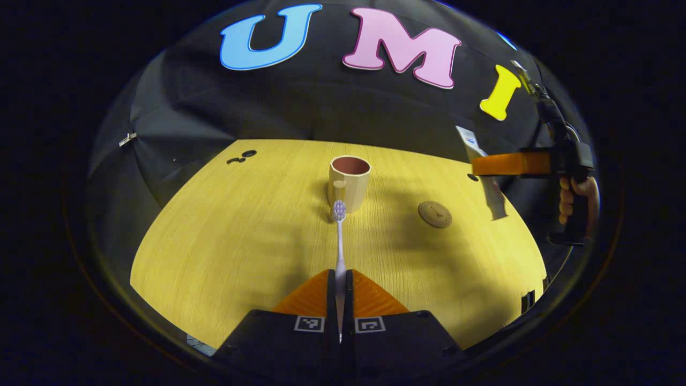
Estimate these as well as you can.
(1) So how far is the surface at x=269, y=279 from the surface at x=323, y=173?
A: 67.9cm
B: 31.4cm
Solution: B
(2) For the surface at x=367, y=145 and the surface at x=323, y=173, which is farther from the camera?
A: the surface at x=323, y=173
B: the surface at x=367, y=145
Solution: B
(3) I'd like the distance from the camera to the surface at x=351, y=183.
A: 16.7cm
B: 29.3cm
Solution: B
(4) 30cm — is the surface at x=223, y=127 closer than that to the camera?
A: No
B: Yes
Solution: A
(5) What's the depth of the surface at x=399, y=87 in this frame?
A: 39.6cm
B: 27.7cm
Solution: A
(6) the depth at the surface at x=448, y=108?
A: 63.1cm
B: 28.3cm
C: 42.3cm
D: 94.1cm
Solution: C
(7) camera to the surface at x=269, y=279 distance pls
A: 41.0cm
B: 21.1cm
C: 10.8cm
Solution: B
